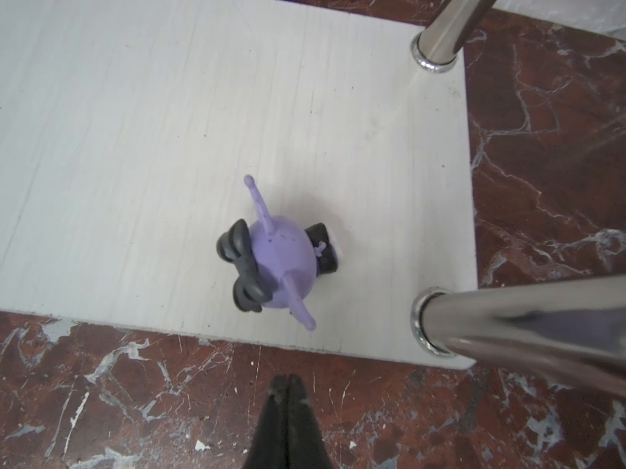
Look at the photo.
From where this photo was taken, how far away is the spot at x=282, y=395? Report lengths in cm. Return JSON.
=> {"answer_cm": 8.0}
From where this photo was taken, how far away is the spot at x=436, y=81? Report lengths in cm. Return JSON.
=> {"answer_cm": 17.9}
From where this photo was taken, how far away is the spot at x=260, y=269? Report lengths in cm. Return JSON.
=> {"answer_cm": 9.9}
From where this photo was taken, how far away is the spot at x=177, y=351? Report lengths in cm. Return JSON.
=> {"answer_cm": 17.0}
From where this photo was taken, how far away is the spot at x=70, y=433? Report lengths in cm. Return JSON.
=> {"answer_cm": 14.7}
